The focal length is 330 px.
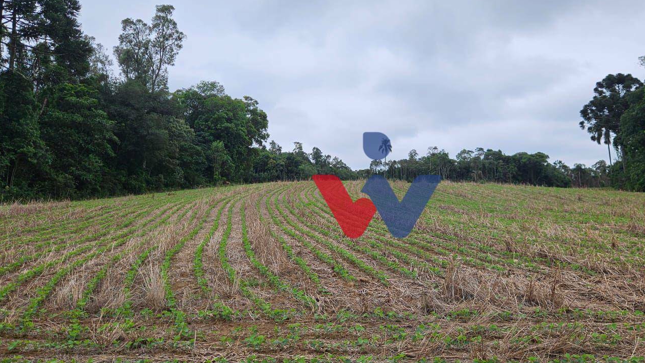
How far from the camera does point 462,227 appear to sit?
1095cm

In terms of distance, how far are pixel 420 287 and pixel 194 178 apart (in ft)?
126

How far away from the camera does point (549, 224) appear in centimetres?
1103

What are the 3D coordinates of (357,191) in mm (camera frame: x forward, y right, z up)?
(26131, 2894, -740)

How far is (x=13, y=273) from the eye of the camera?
23.3ft

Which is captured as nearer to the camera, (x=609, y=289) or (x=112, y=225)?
(x=609, y=289)

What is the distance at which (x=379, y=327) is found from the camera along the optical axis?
4.39 meters

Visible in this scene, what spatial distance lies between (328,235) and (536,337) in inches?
290

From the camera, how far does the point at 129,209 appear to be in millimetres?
17023

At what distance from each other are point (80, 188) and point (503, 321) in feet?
100

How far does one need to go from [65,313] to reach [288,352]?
11.5 feet

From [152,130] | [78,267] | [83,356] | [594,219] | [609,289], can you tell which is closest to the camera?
[83,356]

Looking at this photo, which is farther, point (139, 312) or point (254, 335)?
point (139, 312)

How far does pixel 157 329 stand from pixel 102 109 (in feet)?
102

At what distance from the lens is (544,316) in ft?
14.5

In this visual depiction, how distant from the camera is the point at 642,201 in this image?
17370 mm

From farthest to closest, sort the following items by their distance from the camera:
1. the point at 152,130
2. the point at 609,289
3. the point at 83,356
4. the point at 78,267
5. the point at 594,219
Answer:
the point at 152,130, the point at 594,219, the point at 78,267, the point at 609,289, the point at 83,356

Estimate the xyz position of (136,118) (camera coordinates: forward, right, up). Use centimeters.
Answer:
(3128, -1642, 567)

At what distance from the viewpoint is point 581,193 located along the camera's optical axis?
23.7 meters

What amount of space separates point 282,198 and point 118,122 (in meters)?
18.5

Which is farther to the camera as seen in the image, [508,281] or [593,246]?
[593,246]

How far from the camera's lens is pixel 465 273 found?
610cm

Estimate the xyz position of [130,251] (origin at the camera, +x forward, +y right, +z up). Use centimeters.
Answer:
(841, -445, -162)
